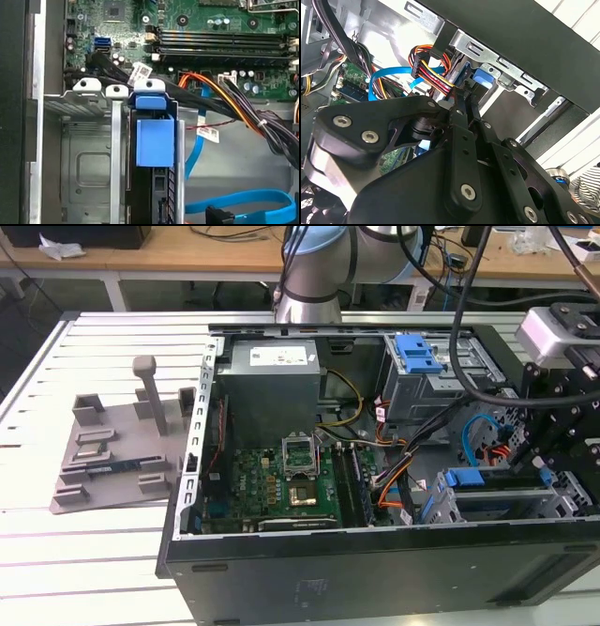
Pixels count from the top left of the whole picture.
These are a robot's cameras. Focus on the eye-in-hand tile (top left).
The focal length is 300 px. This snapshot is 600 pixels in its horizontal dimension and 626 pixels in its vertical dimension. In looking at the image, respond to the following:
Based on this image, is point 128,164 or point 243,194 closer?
point 128,164

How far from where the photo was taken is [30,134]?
150mm

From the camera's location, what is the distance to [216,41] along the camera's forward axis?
0.31m

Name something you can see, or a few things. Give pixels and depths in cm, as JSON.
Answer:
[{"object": "disk", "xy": [153, 140], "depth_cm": 16.5}, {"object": "metal cage", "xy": [87, 163], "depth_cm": 31.3}]

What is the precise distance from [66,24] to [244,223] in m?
0.24

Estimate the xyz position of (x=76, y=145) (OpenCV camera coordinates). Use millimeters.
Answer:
(-76, 36, 314)

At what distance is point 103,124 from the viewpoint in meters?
0.32

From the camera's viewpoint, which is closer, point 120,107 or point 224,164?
point 120,107

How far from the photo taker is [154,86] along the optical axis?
0.17 metres

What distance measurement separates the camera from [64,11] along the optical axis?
302 mm

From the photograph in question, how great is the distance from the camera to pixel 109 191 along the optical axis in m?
0.31

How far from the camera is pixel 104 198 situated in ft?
1.02

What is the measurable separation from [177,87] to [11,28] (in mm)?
132

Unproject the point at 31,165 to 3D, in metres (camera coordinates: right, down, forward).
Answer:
(-0.060, 0.027, 0.150)

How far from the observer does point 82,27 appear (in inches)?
12.21

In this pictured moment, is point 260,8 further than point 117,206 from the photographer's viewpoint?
Yes

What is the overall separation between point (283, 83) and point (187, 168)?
0.495 feet

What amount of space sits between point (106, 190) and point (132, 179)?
0.15 metres
